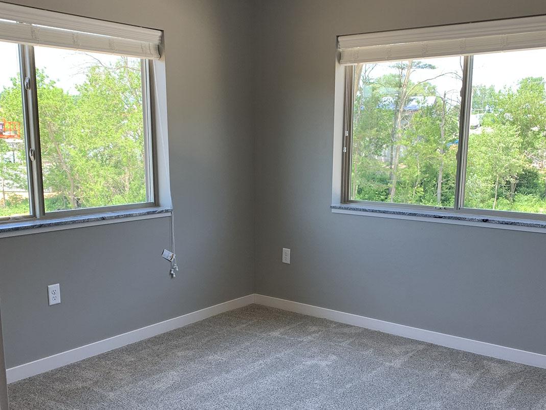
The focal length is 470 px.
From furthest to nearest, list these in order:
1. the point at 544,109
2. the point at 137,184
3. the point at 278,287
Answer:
the point at 278,287 > the point at 137,184 > the point at 544,109

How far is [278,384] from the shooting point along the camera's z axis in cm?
256

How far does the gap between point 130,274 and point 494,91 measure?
2.59 m

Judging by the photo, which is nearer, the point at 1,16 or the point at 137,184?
the point at 1,16

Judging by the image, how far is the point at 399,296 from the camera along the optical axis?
322cm

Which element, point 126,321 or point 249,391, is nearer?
point 249,391

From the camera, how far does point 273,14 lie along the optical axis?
3567 millimetres

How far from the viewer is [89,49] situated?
2.78 metres

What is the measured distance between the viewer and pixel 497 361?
2.82 m

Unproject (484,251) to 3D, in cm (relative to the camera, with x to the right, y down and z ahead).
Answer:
(131, 29, 288)

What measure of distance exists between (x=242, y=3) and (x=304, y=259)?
2024 millimetres

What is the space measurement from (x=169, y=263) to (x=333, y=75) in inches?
69.9

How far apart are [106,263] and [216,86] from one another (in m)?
1.49

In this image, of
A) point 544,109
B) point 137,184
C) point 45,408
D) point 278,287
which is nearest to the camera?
point 45,408

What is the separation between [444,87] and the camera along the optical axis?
9.95 feet

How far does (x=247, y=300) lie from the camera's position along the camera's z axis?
3.90 m

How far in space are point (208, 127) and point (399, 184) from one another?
1.45m

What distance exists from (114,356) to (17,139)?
140 centimetres

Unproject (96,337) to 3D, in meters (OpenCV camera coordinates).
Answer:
(-1.09, 0.82, 2.92)

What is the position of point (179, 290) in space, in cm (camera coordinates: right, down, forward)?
(-67, 61, 338)

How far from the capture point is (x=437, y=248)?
3.04 metres

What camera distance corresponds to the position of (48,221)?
2.66 m

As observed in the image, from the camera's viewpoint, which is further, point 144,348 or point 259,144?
point 259,144
